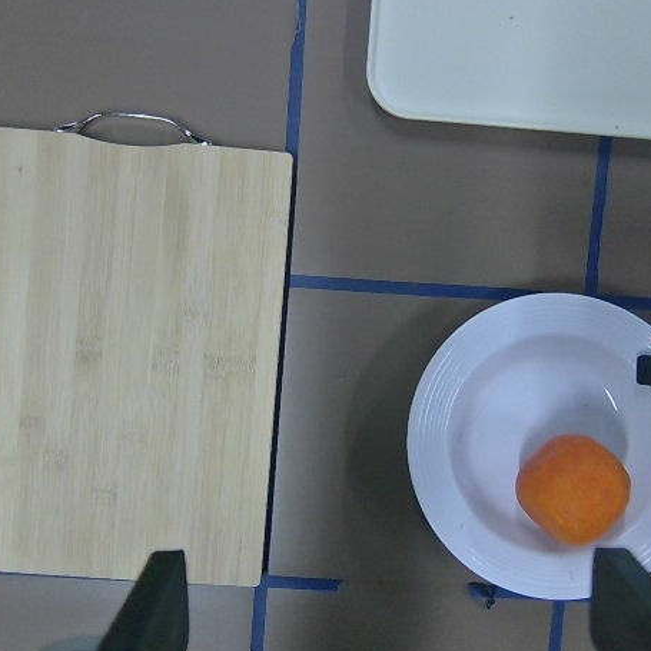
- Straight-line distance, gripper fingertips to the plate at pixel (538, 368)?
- 38 cm
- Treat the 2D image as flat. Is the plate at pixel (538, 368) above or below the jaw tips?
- Above
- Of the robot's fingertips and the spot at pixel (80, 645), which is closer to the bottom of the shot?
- The spot at pixel (80, 645)
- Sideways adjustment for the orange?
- 16 cm to the right
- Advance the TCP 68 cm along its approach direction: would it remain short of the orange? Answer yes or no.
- No
